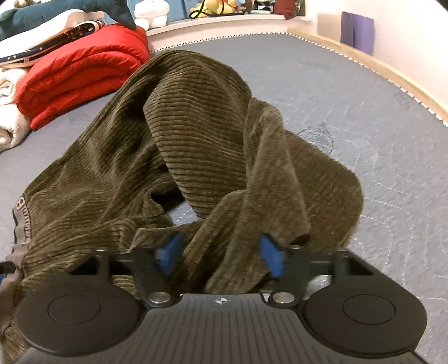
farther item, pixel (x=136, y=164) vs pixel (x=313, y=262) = pixel (x=136, y=164)
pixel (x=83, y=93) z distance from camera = 605 mm
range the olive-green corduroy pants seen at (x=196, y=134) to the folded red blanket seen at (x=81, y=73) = 667 mm
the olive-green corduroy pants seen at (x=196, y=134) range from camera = 226 mm
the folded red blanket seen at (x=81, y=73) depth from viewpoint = 535 mm
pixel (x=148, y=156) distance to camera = 274 mm
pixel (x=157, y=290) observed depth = 60 mm
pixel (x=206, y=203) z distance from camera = 222 mm
